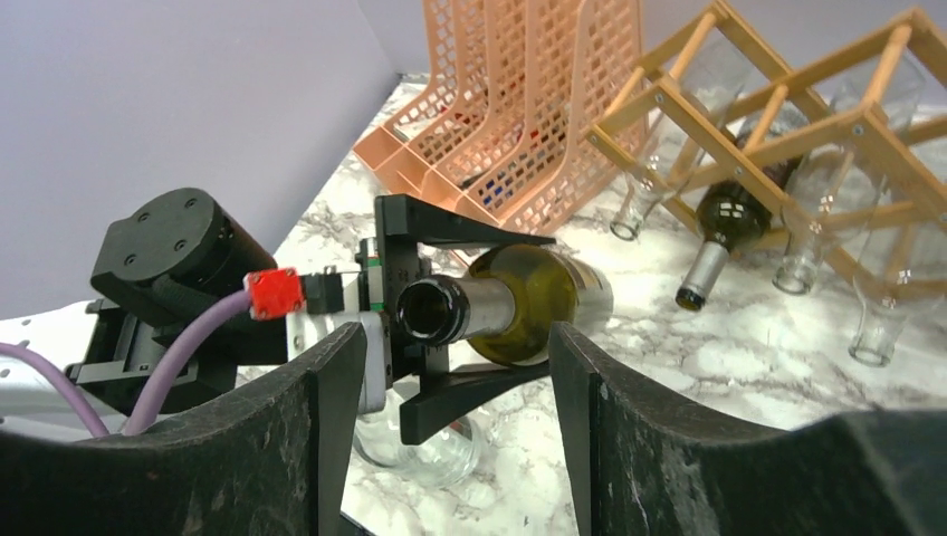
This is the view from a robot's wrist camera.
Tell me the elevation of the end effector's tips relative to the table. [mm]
421 millimeters.
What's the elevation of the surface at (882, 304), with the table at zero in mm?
68 millimeters.
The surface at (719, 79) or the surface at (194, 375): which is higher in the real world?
The surface at (194, 375).
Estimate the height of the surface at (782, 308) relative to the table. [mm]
0 millimeters.
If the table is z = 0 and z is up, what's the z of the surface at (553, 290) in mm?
312 millimeters.
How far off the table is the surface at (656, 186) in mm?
148 millimeters.
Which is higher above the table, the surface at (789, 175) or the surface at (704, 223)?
The surface at (789, 175).
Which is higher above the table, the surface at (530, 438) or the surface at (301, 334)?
The surface at (301, 334).
